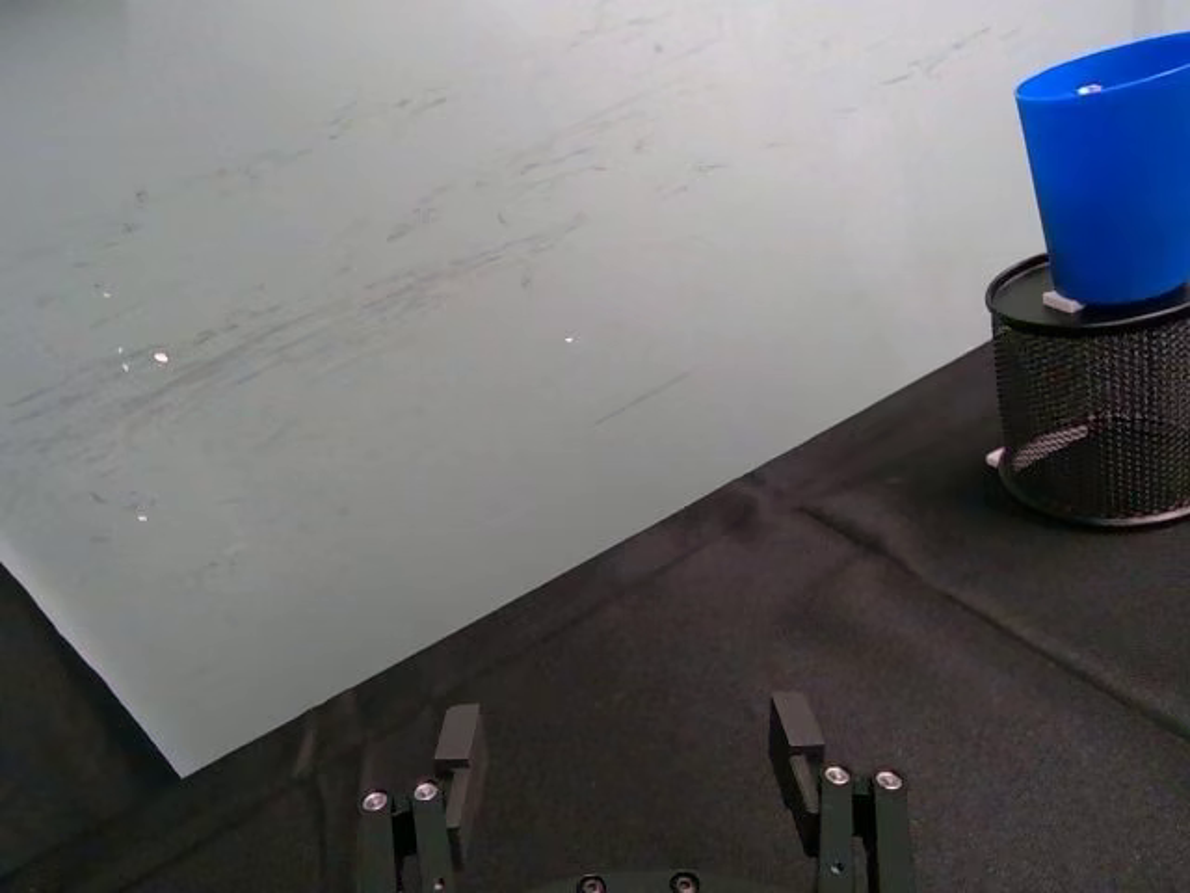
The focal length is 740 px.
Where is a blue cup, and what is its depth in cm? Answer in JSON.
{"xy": [1105, 116], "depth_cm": 24.0}
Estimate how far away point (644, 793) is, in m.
0.284
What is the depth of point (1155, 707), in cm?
23.8
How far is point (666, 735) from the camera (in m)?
0.306
